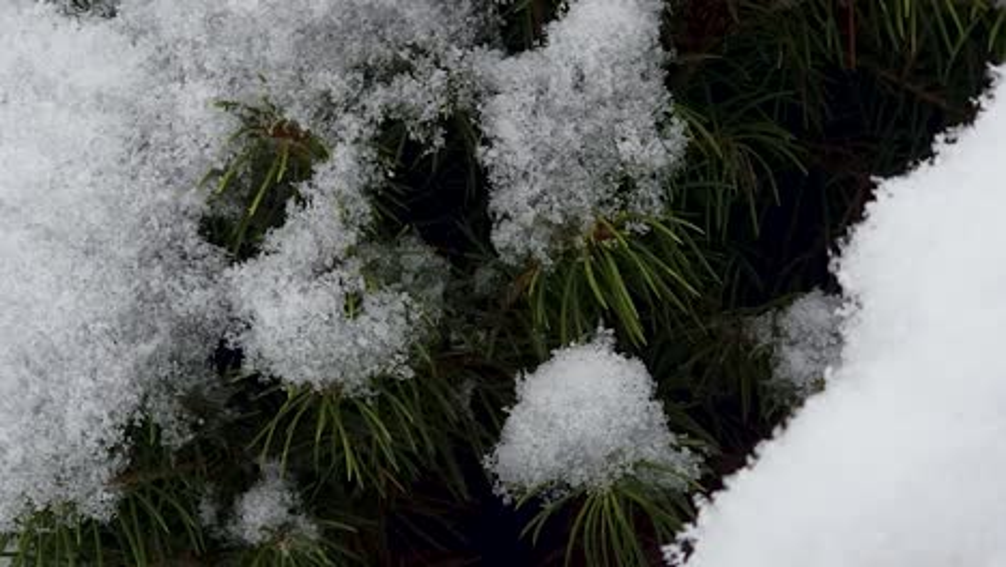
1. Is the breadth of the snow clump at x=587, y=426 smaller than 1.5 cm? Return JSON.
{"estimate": false}
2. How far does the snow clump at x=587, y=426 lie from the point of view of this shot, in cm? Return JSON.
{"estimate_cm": 41.9}
